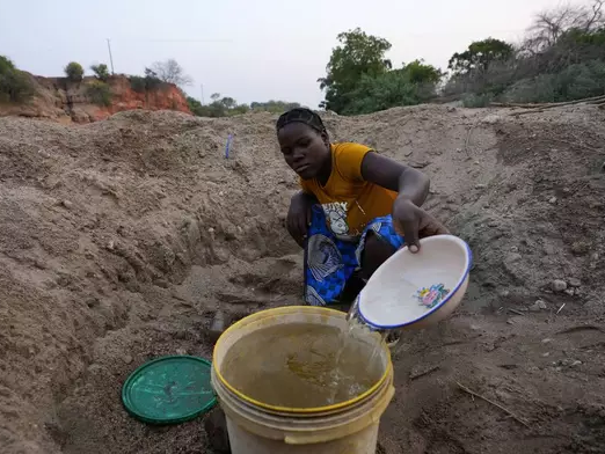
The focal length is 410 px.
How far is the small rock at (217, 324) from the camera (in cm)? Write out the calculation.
Edges: (225, 311), (209, 342)
Real size ≈ 20.4 cm
Size in the image = √((225 − 209)² + (342 − 311)²) = 35 px
Depth = focal length × real size ÷ size in the image = 410 × 20.4 ÷ 35 = 239.0 cm
